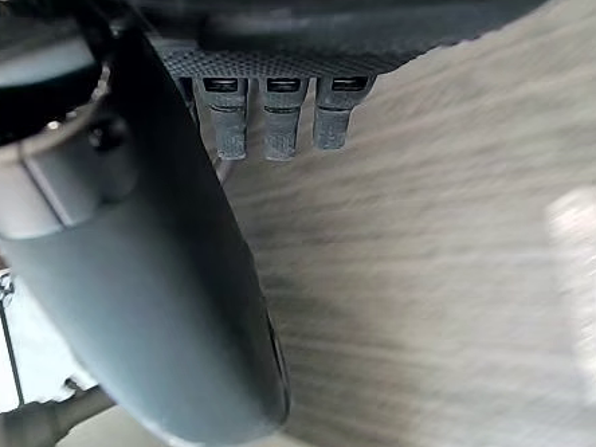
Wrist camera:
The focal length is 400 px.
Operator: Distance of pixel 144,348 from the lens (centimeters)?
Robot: about 6.5 centimeters
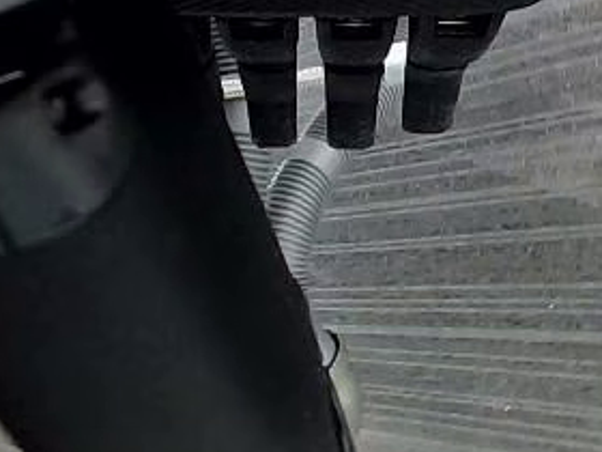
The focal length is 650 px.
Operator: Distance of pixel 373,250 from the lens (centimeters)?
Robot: about 79.6 centimeters
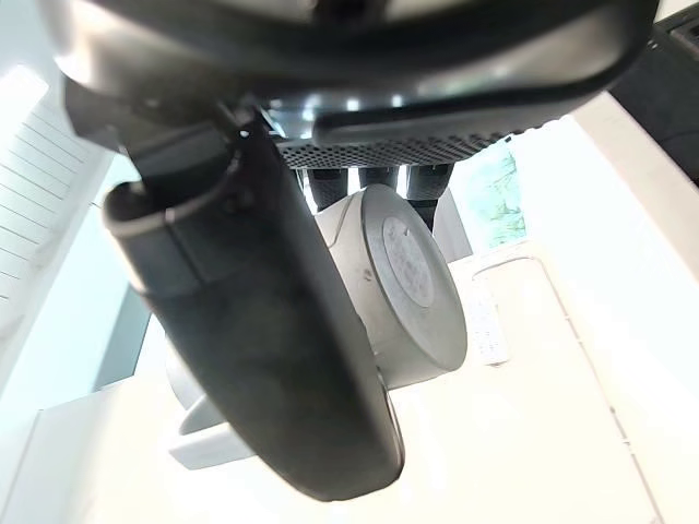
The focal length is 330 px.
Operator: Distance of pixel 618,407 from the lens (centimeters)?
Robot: about 64.3 centimeters
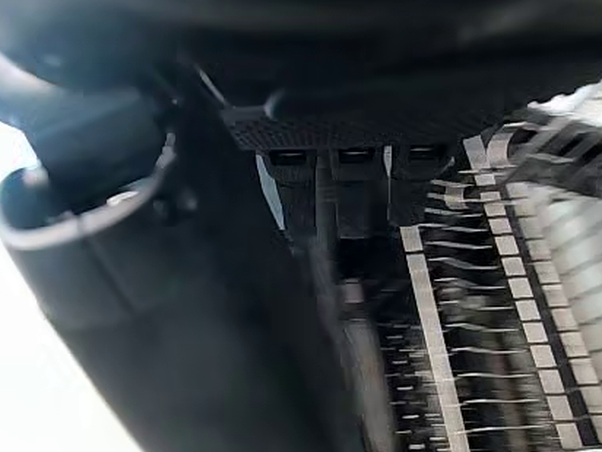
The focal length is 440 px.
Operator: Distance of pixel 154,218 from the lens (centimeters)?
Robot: about 5.0 centimeters
